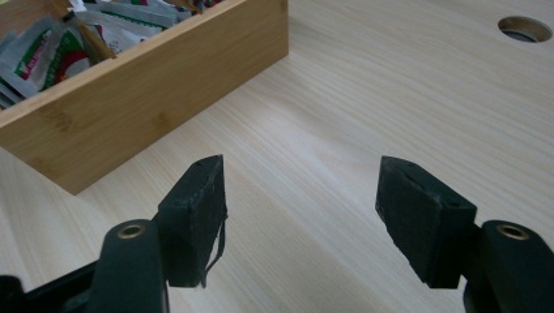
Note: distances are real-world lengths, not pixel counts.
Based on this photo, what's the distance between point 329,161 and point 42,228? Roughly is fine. 21cm
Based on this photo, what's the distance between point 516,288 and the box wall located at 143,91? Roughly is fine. 22cm
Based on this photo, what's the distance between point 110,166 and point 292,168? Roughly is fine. 14cm
